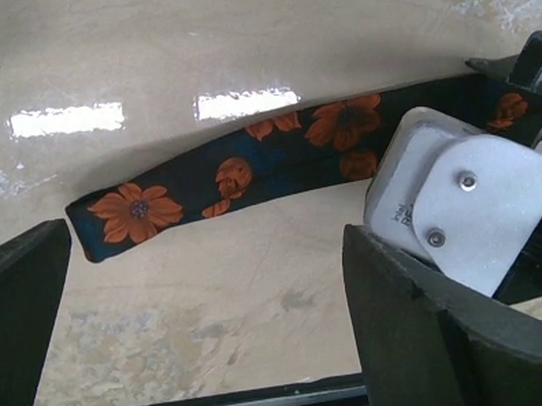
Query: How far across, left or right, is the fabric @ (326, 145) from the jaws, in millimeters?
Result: Lining my fingers up with the fabric @ (326, 145) takes a sideways move of 62 millimeters to the right.
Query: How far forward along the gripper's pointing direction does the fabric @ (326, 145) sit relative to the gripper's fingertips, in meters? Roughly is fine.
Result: Depth-wise, along the approach, the fabric @ (326, 145) lies in front of the fingers by 0.12 meters.
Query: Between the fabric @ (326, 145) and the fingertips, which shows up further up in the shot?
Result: In the shot, the fabric @ (326, 145) appears further up.
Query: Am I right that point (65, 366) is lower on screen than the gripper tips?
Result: Yes.
